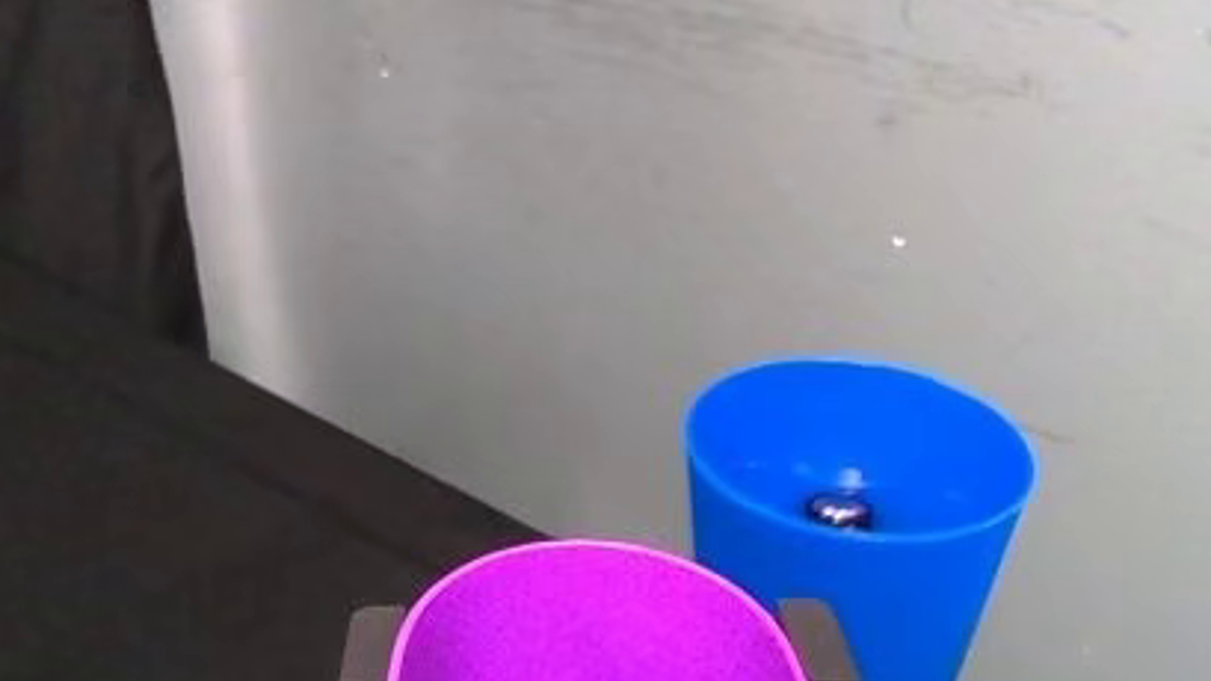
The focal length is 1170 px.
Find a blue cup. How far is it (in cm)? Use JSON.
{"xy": [892, 451], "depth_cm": 24.4}
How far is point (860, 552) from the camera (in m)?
0.191
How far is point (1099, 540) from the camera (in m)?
0.638
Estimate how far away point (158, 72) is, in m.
0.926
